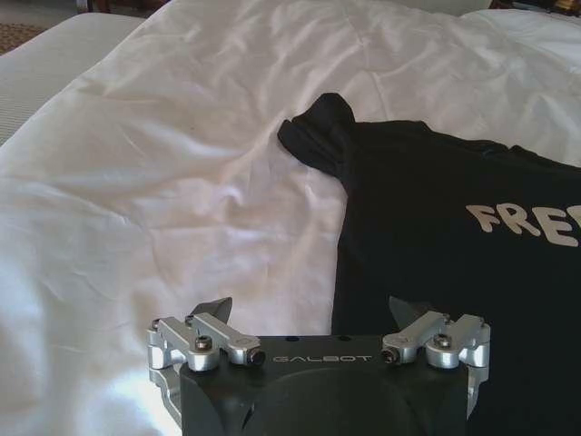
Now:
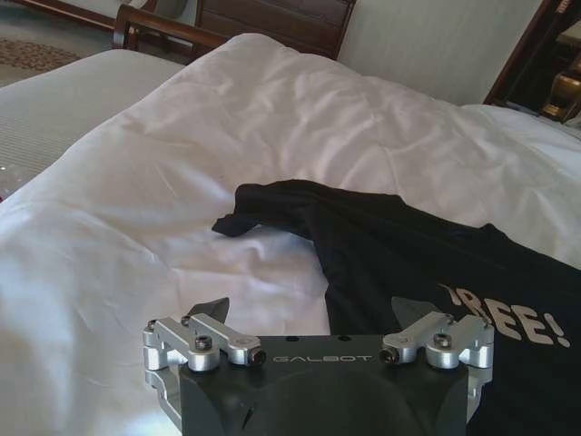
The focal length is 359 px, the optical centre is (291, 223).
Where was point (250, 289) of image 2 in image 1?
[228, 238]
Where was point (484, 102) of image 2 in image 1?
[489, 7]
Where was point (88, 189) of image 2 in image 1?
[43, 159]
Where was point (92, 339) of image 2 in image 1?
[63, 309]
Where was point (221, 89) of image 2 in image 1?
[188, 36]
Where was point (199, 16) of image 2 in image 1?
out of view
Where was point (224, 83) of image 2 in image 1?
[191, 29]
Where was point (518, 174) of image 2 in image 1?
[524, 80]
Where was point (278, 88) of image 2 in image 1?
[252, 26]
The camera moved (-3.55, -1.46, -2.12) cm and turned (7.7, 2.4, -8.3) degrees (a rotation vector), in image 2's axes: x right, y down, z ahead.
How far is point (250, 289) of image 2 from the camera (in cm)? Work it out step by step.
Same point in image 1: (228, 238)
Lens distortion: small
Without the rotation = (228, 238) rotated by (-7.7, -2.4, 8.3) degrees = (206, 276)
Disparity in x = 206 - 250 = -44 px
Pixels from centre = 206 - 291 = -85 px
Depth = (focal length * move right - pixels from centre * move ahead) / disparity = (359 * (-3.55) - (-85) * (-2.12)) / (-44) = (-1274.45 - 180.2) / (-44) = -1454.65 / (-44) = 33.1 cm
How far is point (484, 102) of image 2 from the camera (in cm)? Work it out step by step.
Same point in image 1: (489, 7)
Lens distortion: small
Without the rotation = (489, 7) rotated by (-7.7, -2.4, 8.3) degrees = (482, 98)
Disparity in y = 98 - 102 = -4 px, too small to triangulate
Depth ≈ 336.1 cm
